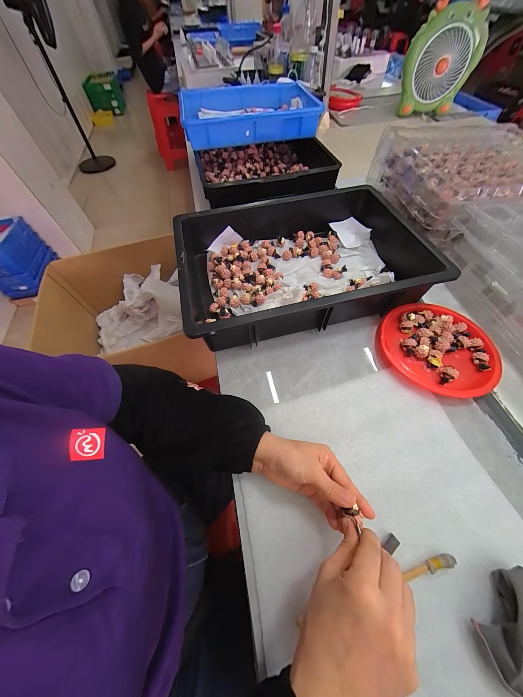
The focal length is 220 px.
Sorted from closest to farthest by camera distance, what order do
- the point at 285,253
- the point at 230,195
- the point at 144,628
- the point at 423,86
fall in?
the point at 144,628 < the point at 285,253 < the point at 230,195 < the point at 423,86

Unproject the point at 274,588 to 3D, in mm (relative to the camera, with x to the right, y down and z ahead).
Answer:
(14, 265, 247)

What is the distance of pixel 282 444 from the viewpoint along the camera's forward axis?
26.6cm

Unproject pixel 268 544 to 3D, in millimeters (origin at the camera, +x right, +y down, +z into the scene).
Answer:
(9, 234, 268)

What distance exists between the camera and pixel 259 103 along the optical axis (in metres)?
0.735

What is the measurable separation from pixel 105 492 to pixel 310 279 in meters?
0.458

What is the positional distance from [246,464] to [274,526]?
3.25 inches

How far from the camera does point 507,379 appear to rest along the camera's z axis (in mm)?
370

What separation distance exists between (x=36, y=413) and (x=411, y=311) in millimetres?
542

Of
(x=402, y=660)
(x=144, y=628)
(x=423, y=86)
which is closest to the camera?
(x=402, y=660)

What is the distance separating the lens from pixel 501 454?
0.317 m

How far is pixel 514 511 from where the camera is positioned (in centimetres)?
28.2

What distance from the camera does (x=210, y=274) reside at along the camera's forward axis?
0.494 metres

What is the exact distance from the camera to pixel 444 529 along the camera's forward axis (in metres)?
0.270

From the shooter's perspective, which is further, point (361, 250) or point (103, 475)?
point (361, 250)

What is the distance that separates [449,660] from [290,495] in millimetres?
201

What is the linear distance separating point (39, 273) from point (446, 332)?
86.35 inches

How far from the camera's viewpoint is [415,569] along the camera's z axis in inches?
9.83

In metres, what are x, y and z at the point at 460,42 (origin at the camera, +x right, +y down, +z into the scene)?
(0.822, -1.260, 0.925)

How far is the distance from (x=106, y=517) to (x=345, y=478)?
240 millimetres

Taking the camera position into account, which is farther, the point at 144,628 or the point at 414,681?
the point at 144,628

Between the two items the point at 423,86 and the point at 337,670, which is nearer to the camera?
the point at 337,670

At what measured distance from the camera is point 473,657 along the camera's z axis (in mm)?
221
